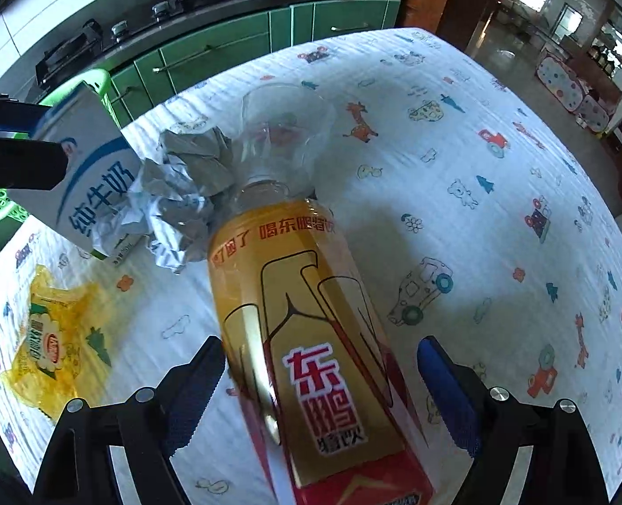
Find the distance between pixel [471, 258] and the camera. (in cm)

approximately 16.6cm

Find the distance between pixel [276, 191] and the camera. (in cm)

approximately 12.7cm

Find the distance between pixel [198, 389] and the camera. (in cm)

approximately 8.4cm

Find the distance between pixel [234, 437] and the camera. (in cm)

approximately 12.4cm

